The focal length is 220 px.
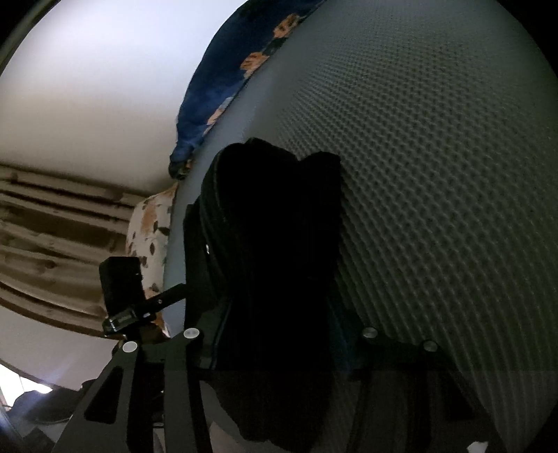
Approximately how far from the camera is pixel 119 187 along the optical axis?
3.455 feet

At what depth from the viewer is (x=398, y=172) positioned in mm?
94

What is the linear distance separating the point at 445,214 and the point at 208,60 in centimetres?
47.6

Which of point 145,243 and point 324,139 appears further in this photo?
point 145,243

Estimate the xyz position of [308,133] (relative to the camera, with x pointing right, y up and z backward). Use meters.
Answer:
(0.025, 0.085, -0.163)

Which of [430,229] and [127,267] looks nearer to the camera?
[430,229]

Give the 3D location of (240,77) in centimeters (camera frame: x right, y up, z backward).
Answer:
(-7.3, 31.6, -33.9)

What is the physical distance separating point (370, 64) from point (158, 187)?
48.65 inches

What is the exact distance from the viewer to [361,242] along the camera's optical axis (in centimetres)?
10.7

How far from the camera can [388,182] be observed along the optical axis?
9.8cm

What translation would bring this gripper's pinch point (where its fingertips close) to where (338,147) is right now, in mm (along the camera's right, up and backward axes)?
(40, 96, -3)

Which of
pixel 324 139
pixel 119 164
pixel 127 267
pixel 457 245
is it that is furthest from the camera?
pixel 119 164

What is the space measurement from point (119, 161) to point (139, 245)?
43.2cm

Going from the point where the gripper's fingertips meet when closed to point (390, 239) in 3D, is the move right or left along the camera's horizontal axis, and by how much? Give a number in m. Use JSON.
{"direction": "right", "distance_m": 0.052}

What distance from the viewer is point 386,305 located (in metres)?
0.087

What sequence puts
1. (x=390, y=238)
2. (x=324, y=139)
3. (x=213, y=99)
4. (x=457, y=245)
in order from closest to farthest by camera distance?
(x=457, y=245)
(x=390, y=238)
(x=324, y=139)
(x=213, y=99)

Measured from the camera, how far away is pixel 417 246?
0.081m

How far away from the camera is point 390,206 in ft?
0.311

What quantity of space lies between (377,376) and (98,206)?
4.671 feet

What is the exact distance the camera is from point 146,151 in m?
0.754

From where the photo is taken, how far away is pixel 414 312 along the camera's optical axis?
7.5 centimetres

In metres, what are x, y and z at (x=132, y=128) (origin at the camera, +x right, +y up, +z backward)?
(-0.547, 0.408, -0.600)

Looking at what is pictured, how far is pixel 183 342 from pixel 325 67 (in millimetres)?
240

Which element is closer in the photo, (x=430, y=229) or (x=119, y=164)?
(x=430, y=229)

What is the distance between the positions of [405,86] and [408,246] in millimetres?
98

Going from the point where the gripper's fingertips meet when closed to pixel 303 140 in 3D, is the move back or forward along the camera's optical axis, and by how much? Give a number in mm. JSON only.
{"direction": "forward", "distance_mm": 38}

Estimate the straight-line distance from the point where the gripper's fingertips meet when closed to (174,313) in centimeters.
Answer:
48.9
